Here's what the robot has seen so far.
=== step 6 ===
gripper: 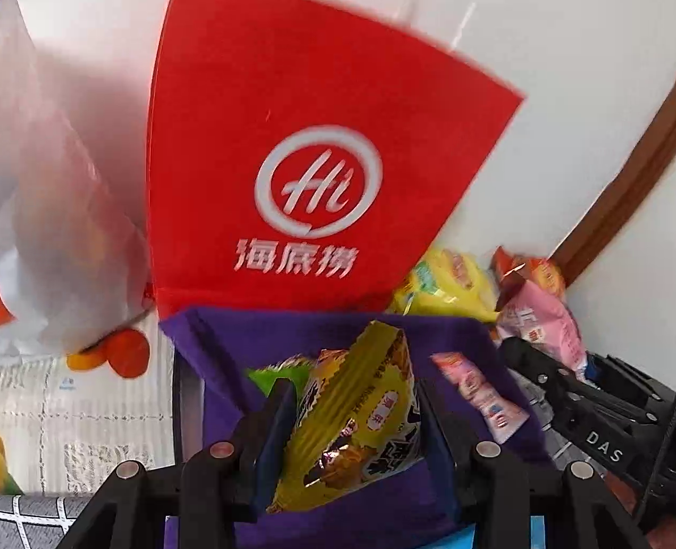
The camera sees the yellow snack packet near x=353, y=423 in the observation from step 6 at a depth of 9cm.
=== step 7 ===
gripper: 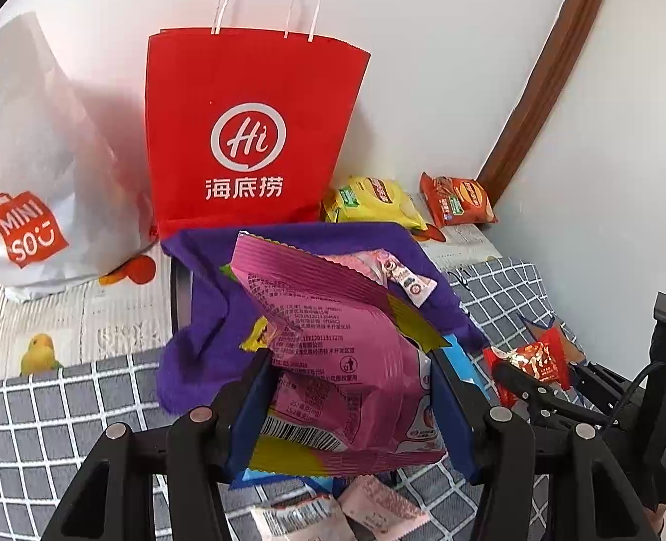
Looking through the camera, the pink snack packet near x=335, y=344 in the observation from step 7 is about 10cm away.
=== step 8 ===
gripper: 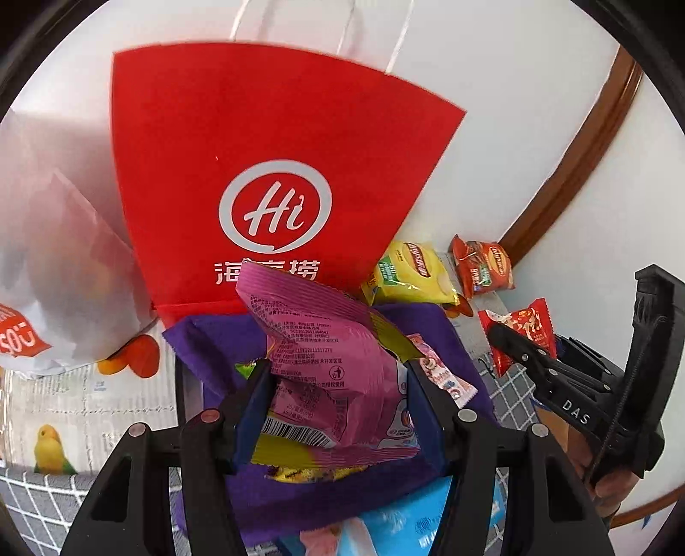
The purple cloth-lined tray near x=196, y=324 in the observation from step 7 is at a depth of 29cm.
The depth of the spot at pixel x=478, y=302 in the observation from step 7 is 44cm.
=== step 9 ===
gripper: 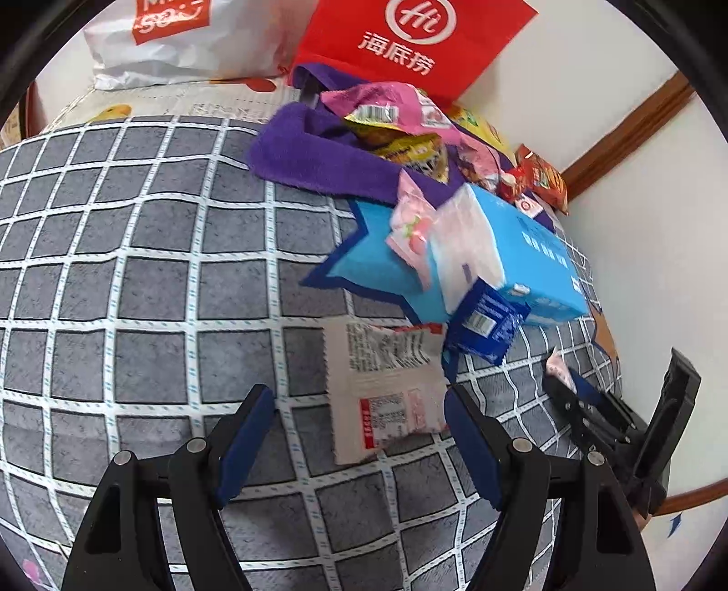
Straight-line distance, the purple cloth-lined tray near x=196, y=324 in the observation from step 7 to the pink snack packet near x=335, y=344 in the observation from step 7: 23cm.
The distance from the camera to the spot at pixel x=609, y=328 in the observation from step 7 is 44cm.
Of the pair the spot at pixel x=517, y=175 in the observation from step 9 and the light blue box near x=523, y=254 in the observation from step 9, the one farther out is the spot at pixel x=517, y=175 in the observation from step 9.
